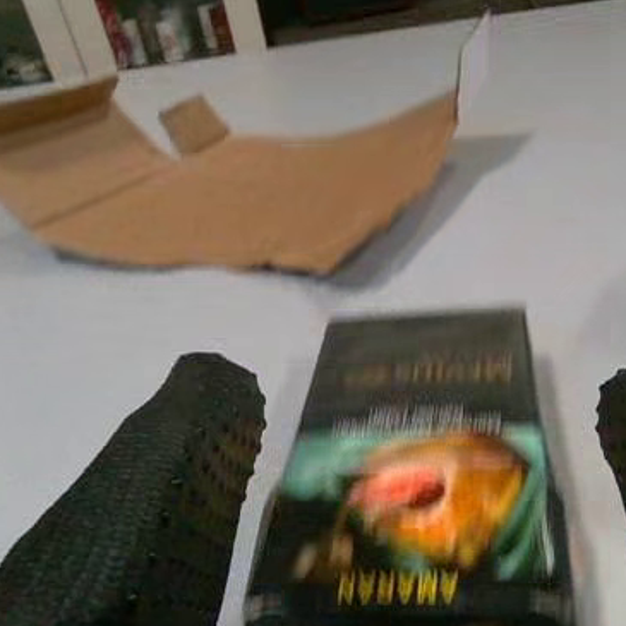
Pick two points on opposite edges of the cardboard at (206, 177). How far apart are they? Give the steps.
Real size ≈ 20.4 cm
Endpoints: (11, 210), (449, 137)
Apparent size = √((449 - 11)² + (210 - 137)²) = 444 px
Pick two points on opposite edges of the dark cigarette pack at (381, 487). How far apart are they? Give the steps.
Real size ≈ 5.8 cm
Endpoints: (278, 487), (554, 487)
Apparent size = 554 - 278 = 276 px
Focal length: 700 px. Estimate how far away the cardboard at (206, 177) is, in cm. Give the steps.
Depth = focal length · real size / apparent size = 700 · 20.4 / 444 = 32.2 cm
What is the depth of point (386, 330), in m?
0.194
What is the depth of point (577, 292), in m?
0.231
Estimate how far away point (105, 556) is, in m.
0.061
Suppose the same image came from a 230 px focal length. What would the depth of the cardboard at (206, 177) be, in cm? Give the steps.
Depth = focal length · real size / apparent size = 230 · 20.4 / 444 = 10.6 cm
